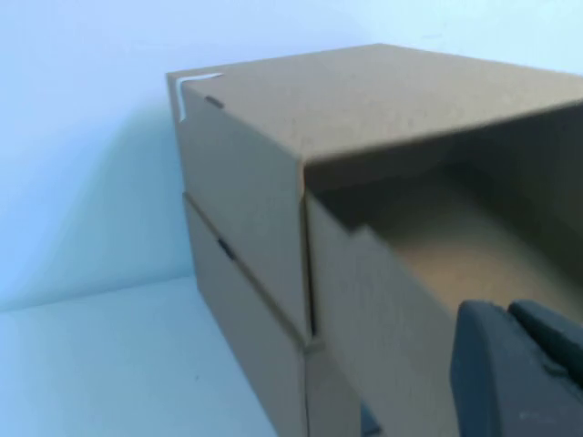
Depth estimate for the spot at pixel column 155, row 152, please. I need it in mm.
That's 669 mm.
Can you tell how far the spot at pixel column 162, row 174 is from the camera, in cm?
Around 68.5 cm.
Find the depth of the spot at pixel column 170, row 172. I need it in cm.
68.7 cm.
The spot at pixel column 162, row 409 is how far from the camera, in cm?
It's roughly 55.0 cm from the lens.
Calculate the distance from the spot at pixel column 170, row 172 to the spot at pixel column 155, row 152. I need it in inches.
1.3 in
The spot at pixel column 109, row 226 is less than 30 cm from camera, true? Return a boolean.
False
